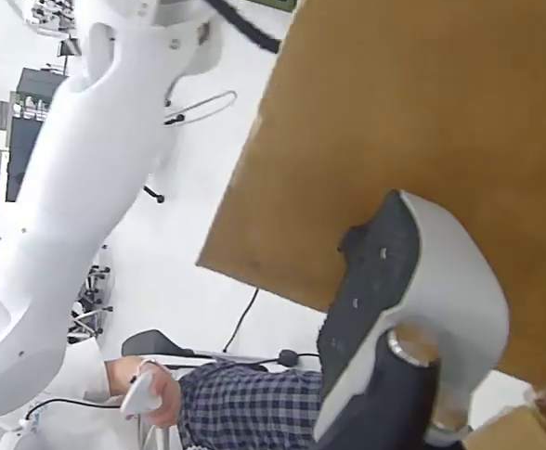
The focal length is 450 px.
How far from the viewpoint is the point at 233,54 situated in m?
2.34

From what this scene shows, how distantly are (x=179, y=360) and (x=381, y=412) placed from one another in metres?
0.92

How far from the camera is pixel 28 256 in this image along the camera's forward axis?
1.024ft

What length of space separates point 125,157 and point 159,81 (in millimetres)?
58

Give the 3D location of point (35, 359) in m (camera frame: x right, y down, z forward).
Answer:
(-0.198, 0.116, 0.344)

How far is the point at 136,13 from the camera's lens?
228mm

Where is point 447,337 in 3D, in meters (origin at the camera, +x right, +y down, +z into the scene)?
(0.029, 0.020, 0.087)

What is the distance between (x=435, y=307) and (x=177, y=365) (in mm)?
910

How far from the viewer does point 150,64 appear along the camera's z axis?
0.26m

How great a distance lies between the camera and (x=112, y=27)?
0.24 m

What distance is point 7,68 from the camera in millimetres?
5125

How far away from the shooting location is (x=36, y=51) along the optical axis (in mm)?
5167

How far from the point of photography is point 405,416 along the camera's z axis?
73mm

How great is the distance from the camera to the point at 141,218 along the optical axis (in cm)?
346.0

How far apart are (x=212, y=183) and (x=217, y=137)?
25.5cm

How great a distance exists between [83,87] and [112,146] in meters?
0.04

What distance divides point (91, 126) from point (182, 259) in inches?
93.32

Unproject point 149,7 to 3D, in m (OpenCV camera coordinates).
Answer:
(-0.063, -0.112, 0.215)
